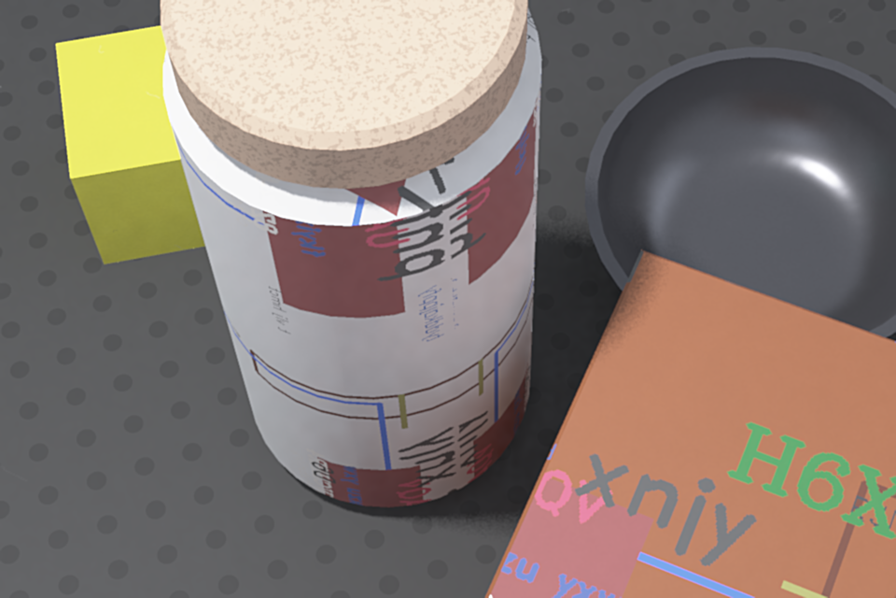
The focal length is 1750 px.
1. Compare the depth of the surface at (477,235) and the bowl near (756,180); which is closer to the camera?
That's the surface at (477,235).
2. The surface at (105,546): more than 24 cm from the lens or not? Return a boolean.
true
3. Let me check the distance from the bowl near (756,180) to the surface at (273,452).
Around 13.6 cm, point to point.
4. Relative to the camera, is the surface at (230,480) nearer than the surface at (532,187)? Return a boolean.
false
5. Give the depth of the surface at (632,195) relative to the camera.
It's roughly 42.2 cm from the lens.
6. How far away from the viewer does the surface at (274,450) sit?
Somewhere near 39.2 cm.
